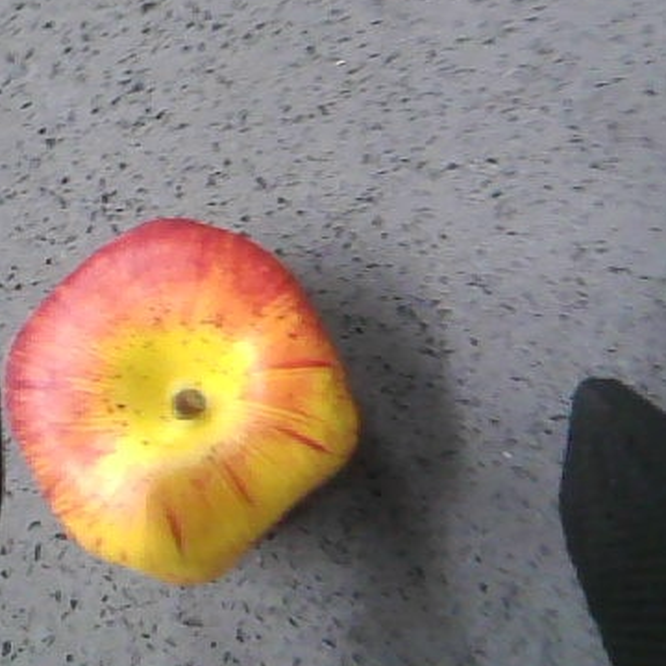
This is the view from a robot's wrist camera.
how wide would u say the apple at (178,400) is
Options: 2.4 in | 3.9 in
2.4 in

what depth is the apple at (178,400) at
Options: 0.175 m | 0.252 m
0.175 m

